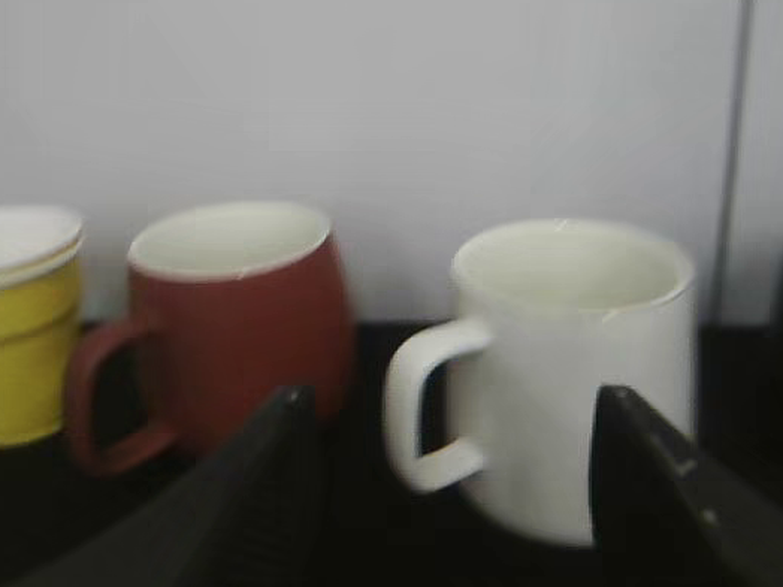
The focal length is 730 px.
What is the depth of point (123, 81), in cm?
37.3
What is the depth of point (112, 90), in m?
0.375
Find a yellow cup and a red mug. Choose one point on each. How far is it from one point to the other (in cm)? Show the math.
Yellow cup: pixel (15, 320), depth ≈ 28.7 cm
Red mug: pixel (232, 320), depth ≈ 26.4 cm
Difference across the image ≈ 9.0 cm
Depth difference = 28.7 - 26.4 = 2.3 cm
Distance = √(difference across the image² + depth difference²) = √(9.0² + 2.3²) = 9.3 cm
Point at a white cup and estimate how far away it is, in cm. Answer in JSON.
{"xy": [585, 371], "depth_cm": 21.8}
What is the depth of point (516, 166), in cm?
38.1
